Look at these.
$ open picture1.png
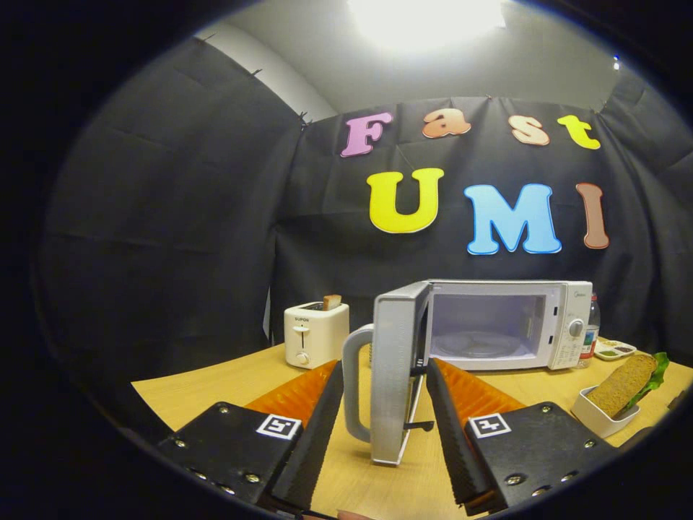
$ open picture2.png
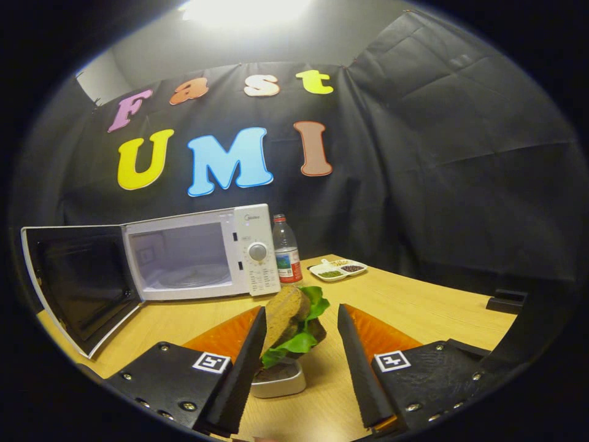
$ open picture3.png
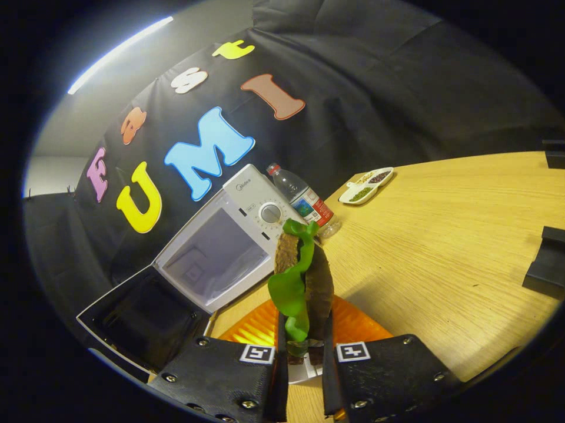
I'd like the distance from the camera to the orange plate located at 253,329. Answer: ~86mm
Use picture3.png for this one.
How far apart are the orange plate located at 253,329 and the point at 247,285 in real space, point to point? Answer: ~407mm
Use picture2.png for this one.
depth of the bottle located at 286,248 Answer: ~473mm
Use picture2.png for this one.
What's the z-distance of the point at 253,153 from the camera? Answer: ~781mm
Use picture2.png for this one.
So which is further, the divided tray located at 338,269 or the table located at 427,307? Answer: the divided tray
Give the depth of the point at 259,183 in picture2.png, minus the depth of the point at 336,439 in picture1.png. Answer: 551mm
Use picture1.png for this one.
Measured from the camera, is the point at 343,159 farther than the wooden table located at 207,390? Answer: yep
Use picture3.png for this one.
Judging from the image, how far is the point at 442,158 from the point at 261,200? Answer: ~651mm
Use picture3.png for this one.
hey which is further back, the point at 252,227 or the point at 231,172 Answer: the point at 231,172
